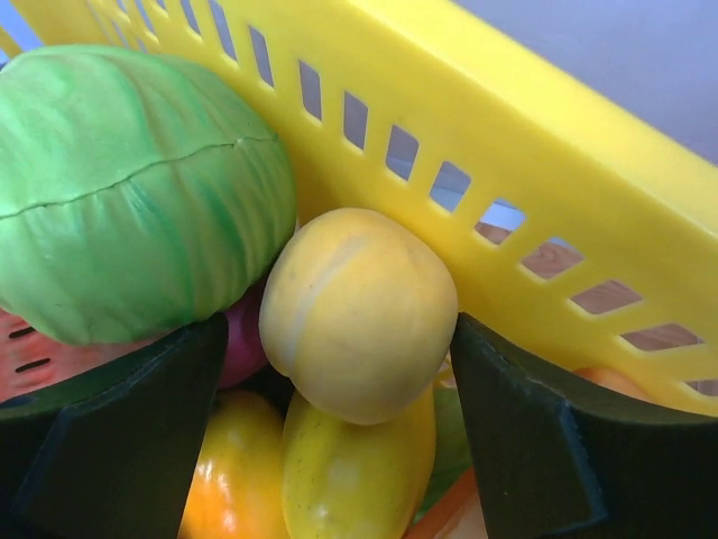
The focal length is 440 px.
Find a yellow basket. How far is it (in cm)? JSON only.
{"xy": [454, 96], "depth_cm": 8.3}
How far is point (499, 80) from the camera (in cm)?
7.8
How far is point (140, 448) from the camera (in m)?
0.089
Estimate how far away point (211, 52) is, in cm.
13.7
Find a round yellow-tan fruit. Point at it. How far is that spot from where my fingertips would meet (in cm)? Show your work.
Where the fingertips would meet: at (336, 324), depth ≈ 14.9 cm
Round yellow-tan fruit: at (360, 311), depth ≈ 11.5 cm
Forward = object depth - fingertip depth = 11.5 - 14.9 = -3.4 cm
Right of the fingertips ≈ 0.8 cm
Down from the fingertips ≈ -0.8 cm
Distance = √(forward² + right² + down²) = √((-3.4)² + 0.8² + (-0.8)²) = 3.6 cm
